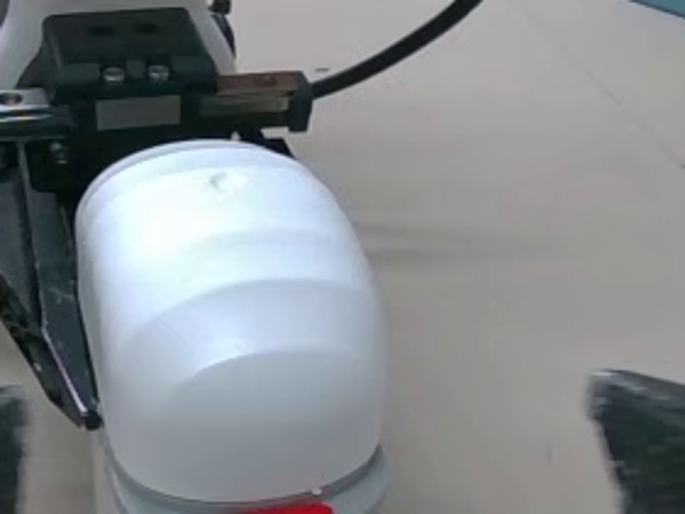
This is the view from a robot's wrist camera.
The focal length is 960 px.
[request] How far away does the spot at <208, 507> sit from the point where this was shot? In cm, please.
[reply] ~13.6 cm
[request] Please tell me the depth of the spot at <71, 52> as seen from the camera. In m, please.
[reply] ~0.211 m
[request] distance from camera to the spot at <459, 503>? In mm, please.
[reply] ~238 mm
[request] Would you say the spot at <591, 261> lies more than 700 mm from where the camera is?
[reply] No
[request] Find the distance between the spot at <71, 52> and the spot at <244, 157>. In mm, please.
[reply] ~76 mm
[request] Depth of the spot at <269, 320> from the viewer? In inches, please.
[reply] ~5.1 in
